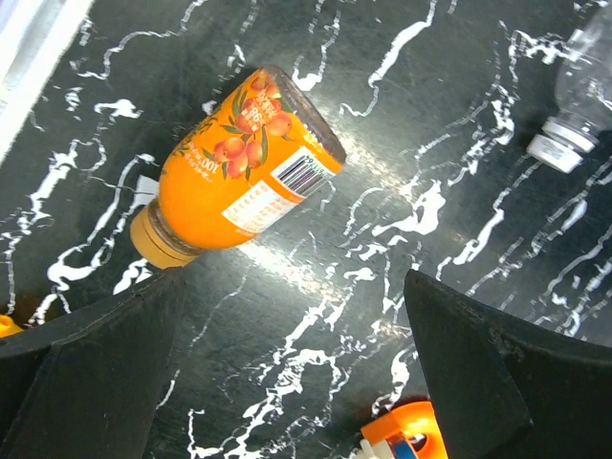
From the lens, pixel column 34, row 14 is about 19cm away.
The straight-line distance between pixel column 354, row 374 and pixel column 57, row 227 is 24cm.
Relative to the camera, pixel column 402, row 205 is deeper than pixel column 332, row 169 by 9cm.
